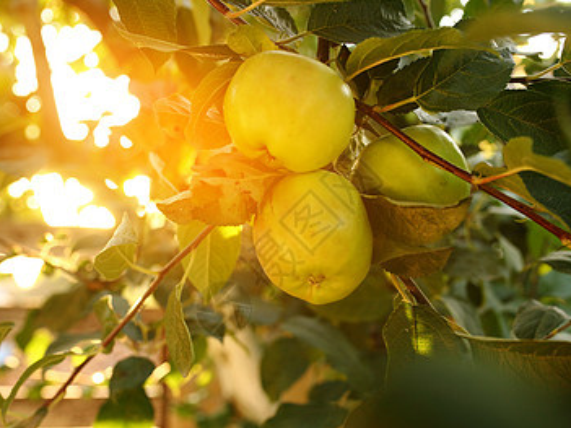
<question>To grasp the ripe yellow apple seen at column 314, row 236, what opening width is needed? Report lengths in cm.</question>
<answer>6.8</answer>
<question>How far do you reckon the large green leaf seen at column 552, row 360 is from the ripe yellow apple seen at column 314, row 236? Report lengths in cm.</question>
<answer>13.0</answer>
